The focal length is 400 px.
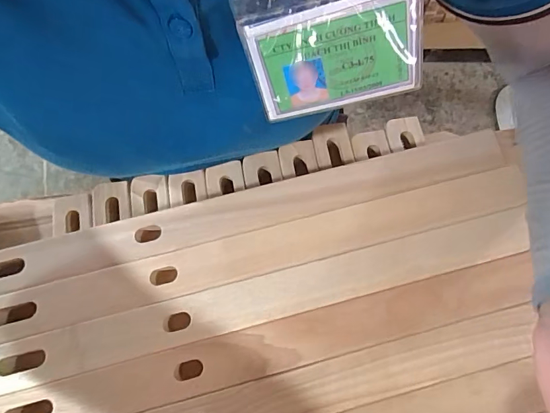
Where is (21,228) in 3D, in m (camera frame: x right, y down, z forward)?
(-0.319, 0.026, 0.545)

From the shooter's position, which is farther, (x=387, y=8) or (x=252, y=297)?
(x=252, y=297)

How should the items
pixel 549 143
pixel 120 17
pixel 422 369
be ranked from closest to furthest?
pixel 120 17, pixel 549 143, pixel 422 369

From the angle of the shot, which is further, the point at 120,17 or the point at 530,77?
the point at 530,77

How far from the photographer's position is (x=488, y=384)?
0.896ft

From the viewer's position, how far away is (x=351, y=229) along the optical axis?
29.9 cm

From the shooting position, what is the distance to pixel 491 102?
1.33 meters

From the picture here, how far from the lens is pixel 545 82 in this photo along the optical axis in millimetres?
265

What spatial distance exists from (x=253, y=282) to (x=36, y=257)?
16.6cm

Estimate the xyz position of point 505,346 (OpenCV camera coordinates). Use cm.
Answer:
(16.1, 9.7, 27.6)

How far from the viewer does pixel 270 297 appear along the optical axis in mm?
303

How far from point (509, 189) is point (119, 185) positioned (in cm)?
33.2

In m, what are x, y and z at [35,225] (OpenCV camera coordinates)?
(-0.304, 0.021, 0.547)

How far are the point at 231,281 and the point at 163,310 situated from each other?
0.171 ft

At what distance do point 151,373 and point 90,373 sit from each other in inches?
1.65

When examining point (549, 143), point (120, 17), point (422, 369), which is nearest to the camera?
point (120, 17)

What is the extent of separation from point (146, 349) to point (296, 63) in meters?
0.22

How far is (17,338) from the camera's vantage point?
0.31 metres

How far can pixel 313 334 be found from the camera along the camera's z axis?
29.2 centimetres

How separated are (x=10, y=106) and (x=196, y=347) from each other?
189 mm

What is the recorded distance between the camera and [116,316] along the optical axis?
1.017 ft

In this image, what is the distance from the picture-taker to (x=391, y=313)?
0.954ft

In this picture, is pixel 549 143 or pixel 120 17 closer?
pixel 120 17
